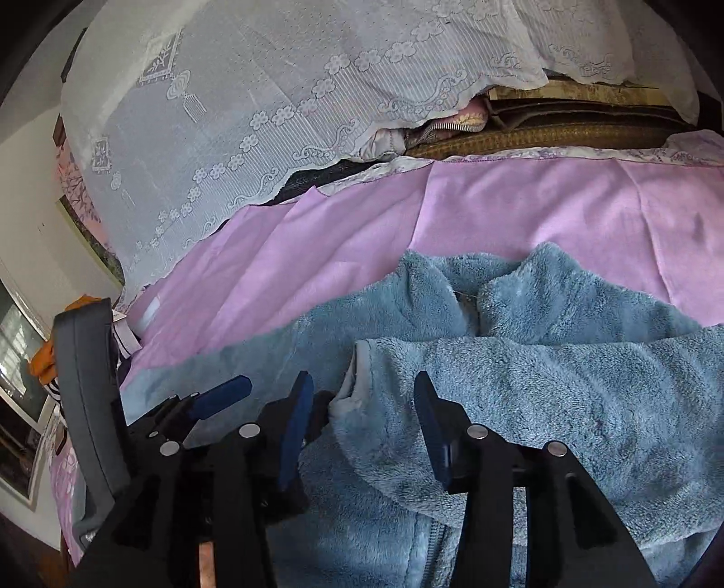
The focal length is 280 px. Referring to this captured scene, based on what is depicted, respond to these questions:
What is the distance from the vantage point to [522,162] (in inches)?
10.71

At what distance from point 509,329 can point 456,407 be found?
0.096 m

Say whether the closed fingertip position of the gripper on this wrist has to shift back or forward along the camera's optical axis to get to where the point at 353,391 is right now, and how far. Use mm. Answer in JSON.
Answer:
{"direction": "forward", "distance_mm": 34}

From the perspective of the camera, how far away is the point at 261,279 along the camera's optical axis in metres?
0.377

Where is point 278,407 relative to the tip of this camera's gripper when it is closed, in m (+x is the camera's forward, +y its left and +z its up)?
(-0.038, 0.031, 0.001)

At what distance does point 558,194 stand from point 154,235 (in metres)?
1.021

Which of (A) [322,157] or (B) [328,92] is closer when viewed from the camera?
(B) [328,92]

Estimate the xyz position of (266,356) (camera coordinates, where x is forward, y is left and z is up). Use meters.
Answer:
(0.244, 0.090, -0.045)

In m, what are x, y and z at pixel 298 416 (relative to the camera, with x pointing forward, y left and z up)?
(0.092, 0.023, -0.038)

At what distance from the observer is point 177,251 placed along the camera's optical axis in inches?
28.56

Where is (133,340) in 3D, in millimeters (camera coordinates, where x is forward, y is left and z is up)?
(400, 444, -64)

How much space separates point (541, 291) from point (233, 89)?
67.4 cm

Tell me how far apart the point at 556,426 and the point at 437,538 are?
0.271 ft

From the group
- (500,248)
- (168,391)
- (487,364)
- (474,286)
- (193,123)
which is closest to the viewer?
(487,364)

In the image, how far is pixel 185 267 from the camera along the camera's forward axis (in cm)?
58.0

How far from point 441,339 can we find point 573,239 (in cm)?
16.4

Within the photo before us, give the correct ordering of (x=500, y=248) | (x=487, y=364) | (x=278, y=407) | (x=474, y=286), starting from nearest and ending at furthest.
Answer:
(x=278, y=407) < (x=487, y=364) < (x=474, y=286) < (x=500, y=248)

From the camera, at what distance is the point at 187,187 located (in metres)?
0.599

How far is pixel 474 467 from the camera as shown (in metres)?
0.064

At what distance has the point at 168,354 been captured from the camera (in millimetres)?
354

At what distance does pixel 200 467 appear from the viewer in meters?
0.061

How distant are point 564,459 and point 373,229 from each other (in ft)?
0.999

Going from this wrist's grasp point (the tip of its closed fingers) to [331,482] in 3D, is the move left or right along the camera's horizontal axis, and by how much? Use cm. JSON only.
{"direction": "left", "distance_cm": 2.0}

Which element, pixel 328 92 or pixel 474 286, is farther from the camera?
pixel 328 92

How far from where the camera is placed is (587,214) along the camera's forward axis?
0.634 ft

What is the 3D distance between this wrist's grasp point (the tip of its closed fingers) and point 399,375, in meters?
0.039

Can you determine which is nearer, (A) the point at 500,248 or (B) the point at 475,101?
(A) the point at 500,248
